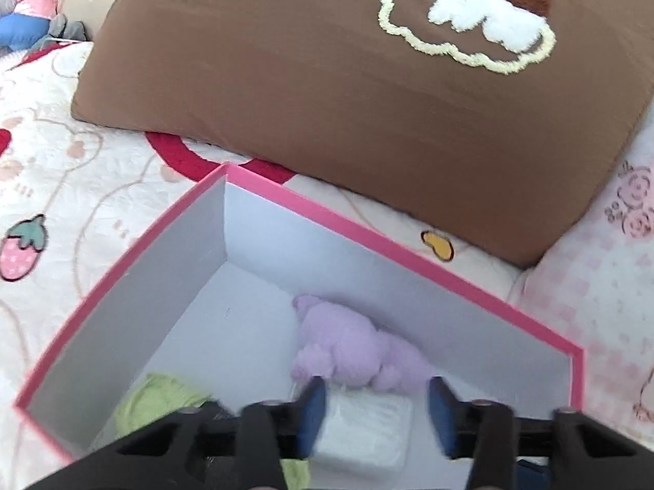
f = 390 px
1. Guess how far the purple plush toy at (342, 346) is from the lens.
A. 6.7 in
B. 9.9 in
B.
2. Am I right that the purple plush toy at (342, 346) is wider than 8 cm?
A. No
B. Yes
A.
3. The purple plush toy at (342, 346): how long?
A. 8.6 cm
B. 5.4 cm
A.
